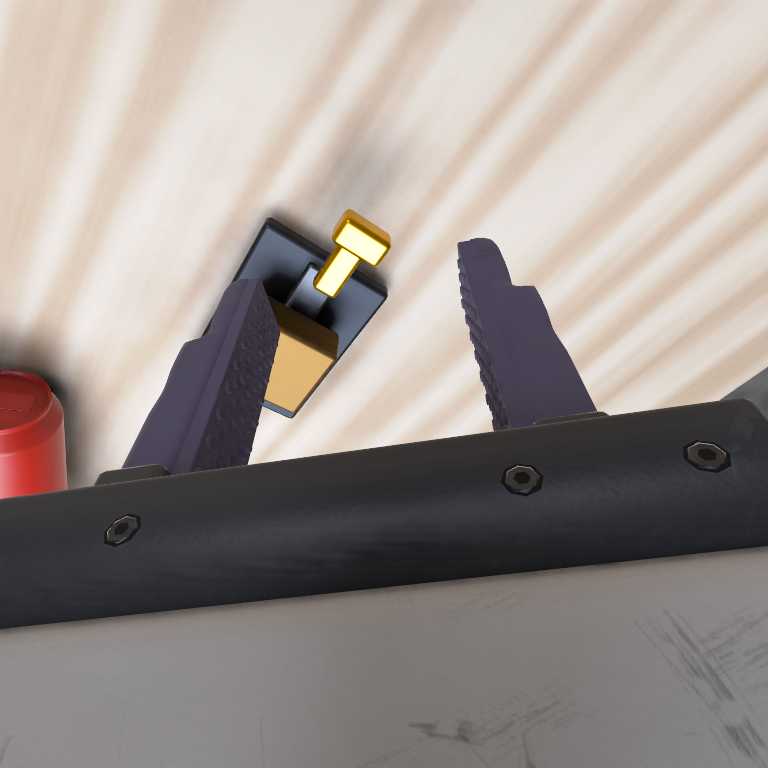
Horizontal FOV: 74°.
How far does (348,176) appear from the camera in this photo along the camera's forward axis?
0.870ft

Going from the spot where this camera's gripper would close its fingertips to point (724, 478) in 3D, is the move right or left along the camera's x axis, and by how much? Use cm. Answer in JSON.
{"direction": "right", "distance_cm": 4.3}

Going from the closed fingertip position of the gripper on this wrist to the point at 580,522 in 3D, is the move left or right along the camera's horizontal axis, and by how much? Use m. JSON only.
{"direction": "right", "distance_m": 0.027}

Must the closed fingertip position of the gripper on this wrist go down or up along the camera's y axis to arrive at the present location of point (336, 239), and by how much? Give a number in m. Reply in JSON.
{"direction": "up", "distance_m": 0.039}

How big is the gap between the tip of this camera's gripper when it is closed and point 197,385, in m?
0.060

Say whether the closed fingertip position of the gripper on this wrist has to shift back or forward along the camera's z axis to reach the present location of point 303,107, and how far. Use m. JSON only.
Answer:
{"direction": "forward", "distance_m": 0.094}

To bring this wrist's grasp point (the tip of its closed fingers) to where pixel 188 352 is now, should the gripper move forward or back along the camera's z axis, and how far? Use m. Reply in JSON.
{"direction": "back", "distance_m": 0.030}

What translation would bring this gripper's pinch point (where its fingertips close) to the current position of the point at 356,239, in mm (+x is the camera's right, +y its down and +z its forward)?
(-7, -39, 84)

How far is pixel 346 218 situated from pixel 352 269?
0.096ft

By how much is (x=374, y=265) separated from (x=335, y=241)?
22mm

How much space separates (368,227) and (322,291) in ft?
0.143

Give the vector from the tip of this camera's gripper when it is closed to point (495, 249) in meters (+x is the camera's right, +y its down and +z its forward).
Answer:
(0.035, -0.007, -0.017)

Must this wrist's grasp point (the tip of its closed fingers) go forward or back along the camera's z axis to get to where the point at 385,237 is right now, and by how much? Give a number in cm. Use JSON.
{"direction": "forward", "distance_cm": 8.9}

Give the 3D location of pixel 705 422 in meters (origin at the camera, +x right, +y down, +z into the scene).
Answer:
(0.039, 0.005, 0.062)

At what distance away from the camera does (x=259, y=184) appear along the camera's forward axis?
0.267m

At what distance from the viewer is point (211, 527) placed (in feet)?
0.207

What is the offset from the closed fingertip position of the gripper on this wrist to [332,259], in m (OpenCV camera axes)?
(-0.019, -0.033, 0.100)

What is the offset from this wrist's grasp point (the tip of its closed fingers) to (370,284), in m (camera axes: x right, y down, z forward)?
(-0.002, -0.029, 0.144)

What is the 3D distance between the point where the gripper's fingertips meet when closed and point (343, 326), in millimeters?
161

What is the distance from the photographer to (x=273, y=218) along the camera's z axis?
0.276 m
